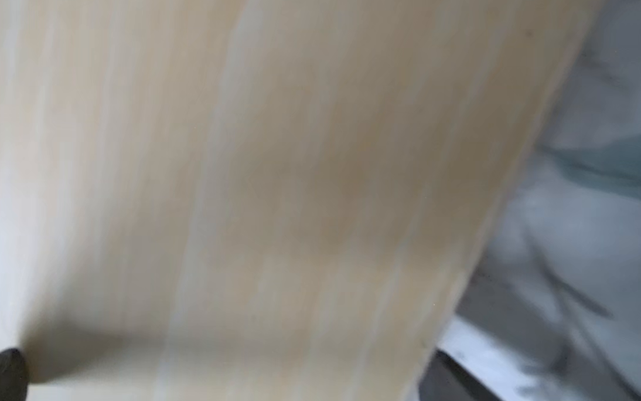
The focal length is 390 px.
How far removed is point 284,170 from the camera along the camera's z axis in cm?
8.3

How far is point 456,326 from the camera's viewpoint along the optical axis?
120 mm

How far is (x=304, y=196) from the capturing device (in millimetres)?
86

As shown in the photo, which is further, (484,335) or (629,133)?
(484,335)

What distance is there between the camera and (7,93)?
0.214ft

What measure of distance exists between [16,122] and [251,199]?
0.051 meters

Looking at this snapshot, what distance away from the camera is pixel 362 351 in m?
0.102

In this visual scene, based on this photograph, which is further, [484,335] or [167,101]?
[484,335]

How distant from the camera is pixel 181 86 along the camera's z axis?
0.237 feet

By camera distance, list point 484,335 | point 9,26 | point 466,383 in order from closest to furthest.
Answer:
1. point 9,26
2. point 466,383
3. point 484,335

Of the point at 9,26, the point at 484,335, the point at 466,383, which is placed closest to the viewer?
the point at 9,26

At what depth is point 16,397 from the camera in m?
0.081

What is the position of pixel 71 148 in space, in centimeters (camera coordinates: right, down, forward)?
(-5.2, -1.0, 7.2)

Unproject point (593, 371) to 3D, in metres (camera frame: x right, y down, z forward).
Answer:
(0.057, 0.034, 0.109)

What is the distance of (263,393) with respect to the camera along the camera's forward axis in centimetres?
10.2

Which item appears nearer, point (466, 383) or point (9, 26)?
point (9, 26)

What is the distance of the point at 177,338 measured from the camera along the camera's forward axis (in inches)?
3.66

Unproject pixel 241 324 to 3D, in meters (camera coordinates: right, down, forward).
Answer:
(-0.019, 0.027, 0.095)

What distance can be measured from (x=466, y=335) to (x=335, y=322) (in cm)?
4.0

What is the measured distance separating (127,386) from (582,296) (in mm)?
106

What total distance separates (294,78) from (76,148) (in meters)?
0.047

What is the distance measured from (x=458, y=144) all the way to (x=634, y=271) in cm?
4.3

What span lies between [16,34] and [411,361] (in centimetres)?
10.9
